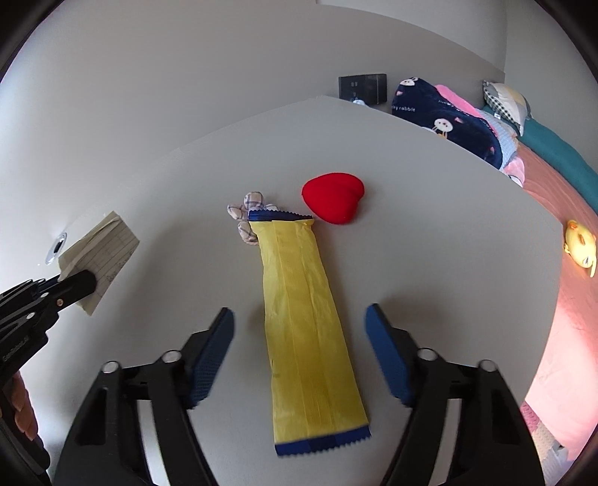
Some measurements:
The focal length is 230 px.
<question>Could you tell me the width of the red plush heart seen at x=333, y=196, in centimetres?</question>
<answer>4.2 centimetres</answer>
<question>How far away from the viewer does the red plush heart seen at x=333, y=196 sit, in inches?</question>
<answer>6.2 inches</answer>
